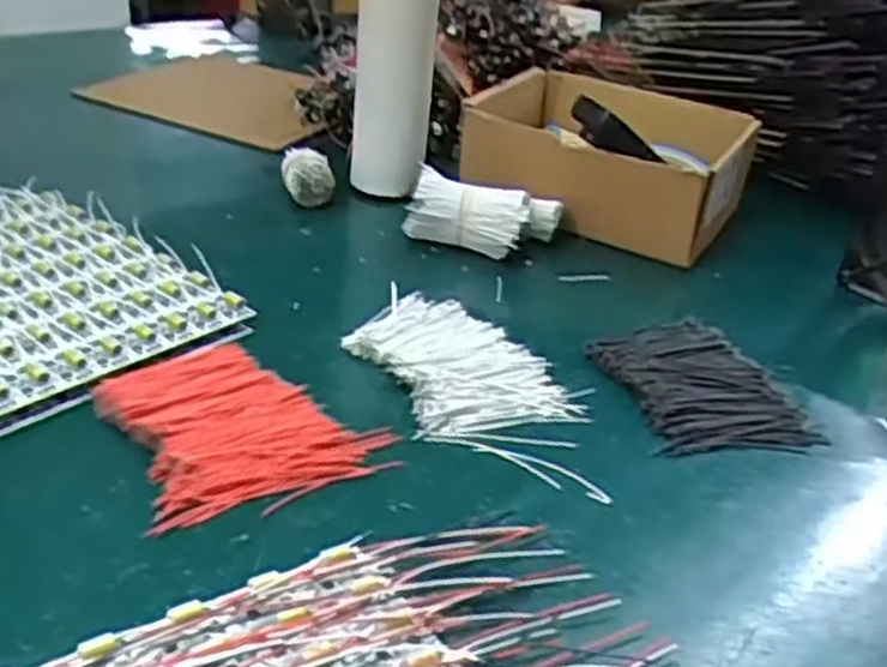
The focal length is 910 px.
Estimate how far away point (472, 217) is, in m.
0.691
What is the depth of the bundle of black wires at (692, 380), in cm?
56.2
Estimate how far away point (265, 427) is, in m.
0.481
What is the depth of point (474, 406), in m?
0.541
